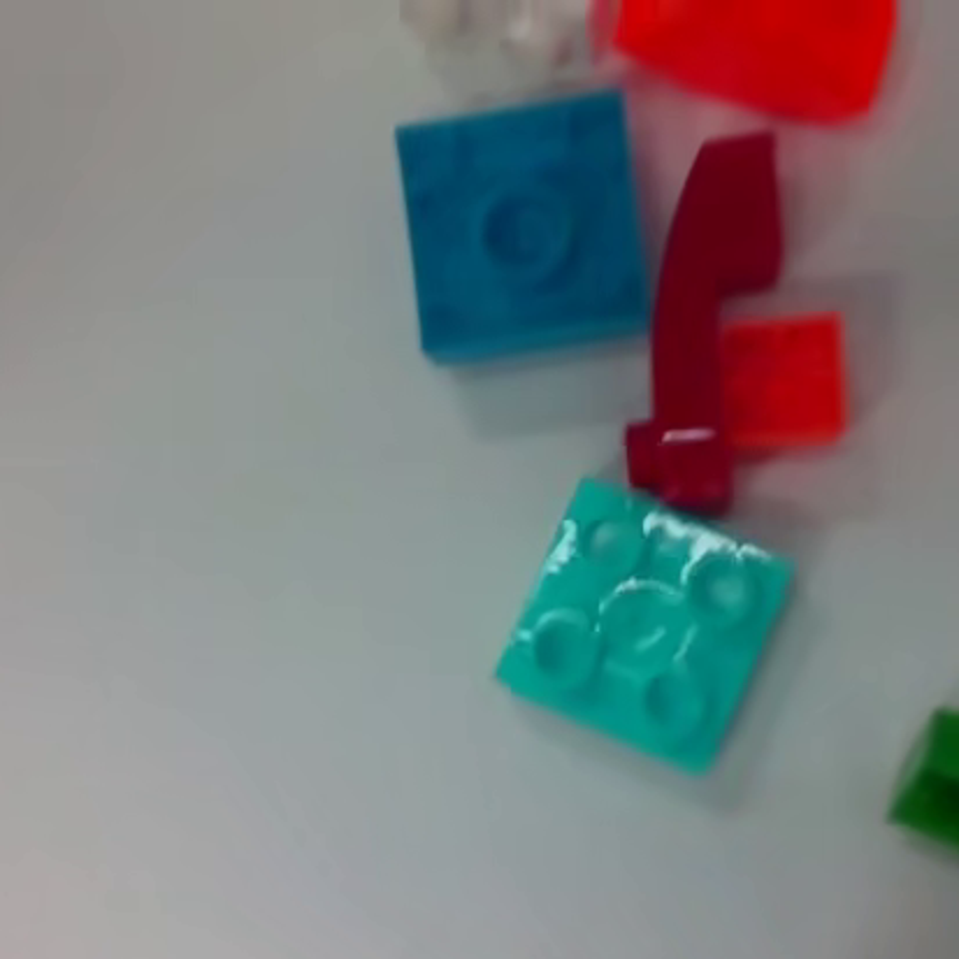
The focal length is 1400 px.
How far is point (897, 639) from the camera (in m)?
0.195
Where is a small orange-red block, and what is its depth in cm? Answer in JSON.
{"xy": [781, 365], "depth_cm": 18.8}
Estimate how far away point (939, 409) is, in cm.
19.6
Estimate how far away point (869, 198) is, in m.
0.199
